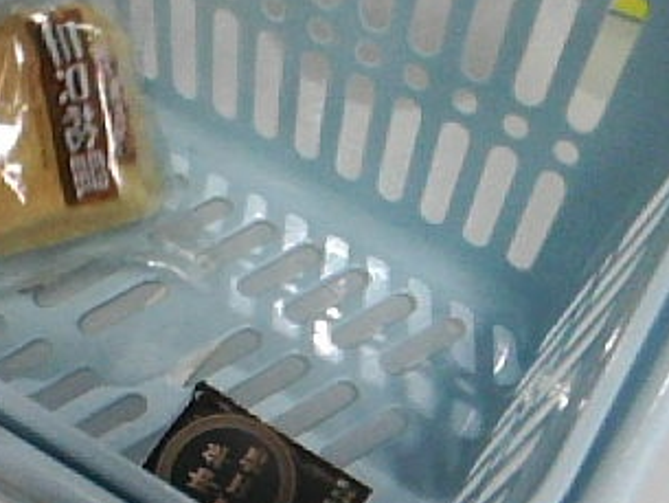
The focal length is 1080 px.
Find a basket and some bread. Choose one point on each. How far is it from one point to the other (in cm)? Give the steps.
Basket: pixel (488, 143), depth ≈ 37.4 cm
Bread: pixel (29, 95), depth ≈ 38.6 cm
Offset in the image plane ≈ 16.2 cm
Depth offset = 38.6 - 37.4 = 1.2 cm
Distance = √(offset in the image plane² + depth offset²) = √(16.2² + 1.2²) = 16.2 cm
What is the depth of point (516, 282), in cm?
41.8
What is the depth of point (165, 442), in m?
0.37
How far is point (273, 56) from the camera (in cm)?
39.8
